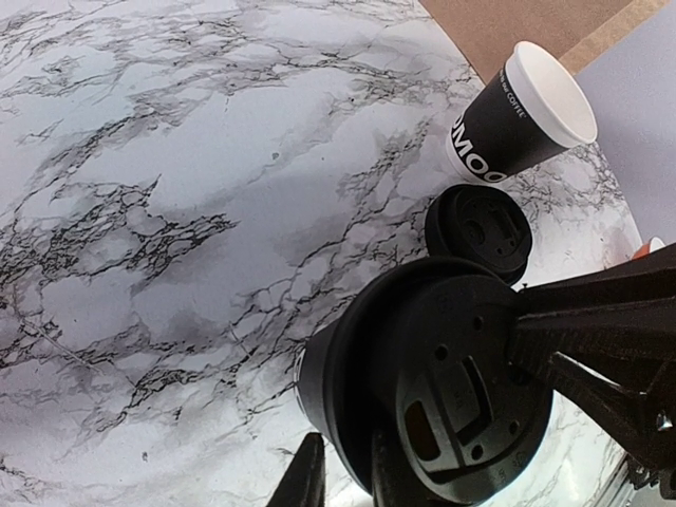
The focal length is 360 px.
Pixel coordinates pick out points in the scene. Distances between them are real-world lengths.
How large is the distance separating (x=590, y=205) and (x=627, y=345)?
1.096ft

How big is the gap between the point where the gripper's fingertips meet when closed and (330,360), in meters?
0.026

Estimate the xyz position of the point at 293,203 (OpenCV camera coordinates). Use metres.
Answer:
(-0.030, -0.033, 0.203)

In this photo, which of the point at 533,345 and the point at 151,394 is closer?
the point at 533,345

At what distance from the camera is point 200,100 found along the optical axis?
19.6 centimetres

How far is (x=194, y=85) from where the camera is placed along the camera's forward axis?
19.7cm

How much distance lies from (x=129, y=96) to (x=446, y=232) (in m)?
0.221

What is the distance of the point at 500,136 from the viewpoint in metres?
0.221

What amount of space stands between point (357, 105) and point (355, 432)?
0.711 ft

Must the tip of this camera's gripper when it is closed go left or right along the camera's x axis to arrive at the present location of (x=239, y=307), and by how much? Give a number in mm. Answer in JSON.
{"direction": "left", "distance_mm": 55}

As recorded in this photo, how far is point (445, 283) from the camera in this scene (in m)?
0.100

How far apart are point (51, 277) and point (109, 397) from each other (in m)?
0.070

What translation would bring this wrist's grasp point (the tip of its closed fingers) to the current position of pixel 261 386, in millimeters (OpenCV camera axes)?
(-44, 11, 80)

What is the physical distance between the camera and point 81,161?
6.36 inches

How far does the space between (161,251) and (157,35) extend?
6.36 inches

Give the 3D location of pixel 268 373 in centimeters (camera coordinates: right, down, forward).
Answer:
(-3.9, 5.8, 17.6)

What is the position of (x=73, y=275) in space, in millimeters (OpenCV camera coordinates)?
(-141, 8, 149)

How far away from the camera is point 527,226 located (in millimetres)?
231

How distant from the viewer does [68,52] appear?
6.59 inches

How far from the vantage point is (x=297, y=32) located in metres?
0.237

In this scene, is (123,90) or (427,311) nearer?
(427,311)

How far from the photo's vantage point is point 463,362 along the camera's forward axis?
0.096 meters

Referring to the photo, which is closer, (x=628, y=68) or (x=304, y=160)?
(x=304, y=160)

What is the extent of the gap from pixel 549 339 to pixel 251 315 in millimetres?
140

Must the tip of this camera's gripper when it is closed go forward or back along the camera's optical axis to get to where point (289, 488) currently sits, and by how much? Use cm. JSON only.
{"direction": "back", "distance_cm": 2.8}

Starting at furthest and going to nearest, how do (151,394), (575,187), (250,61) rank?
(575,187), (250,61), (151,394)

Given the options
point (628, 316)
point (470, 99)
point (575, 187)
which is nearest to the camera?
point (628, 316)
